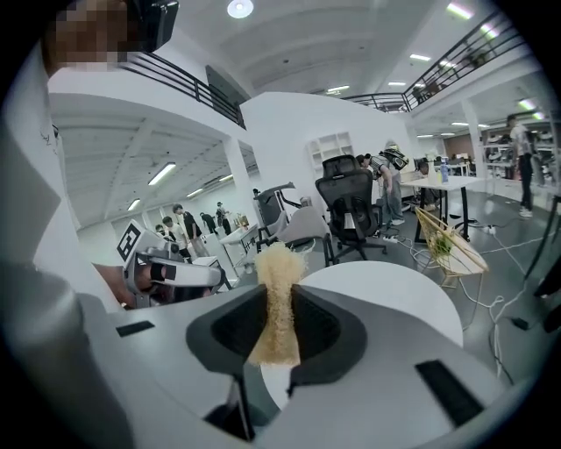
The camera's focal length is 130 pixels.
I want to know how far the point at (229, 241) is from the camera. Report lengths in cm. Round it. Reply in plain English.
The distance from the camera to the point at (229, 241) is 218 cm.
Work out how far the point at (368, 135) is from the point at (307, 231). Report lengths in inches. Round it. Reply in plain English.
As the crow flies, the point at (368, 135) to the point at (307, 231) is 119 in.
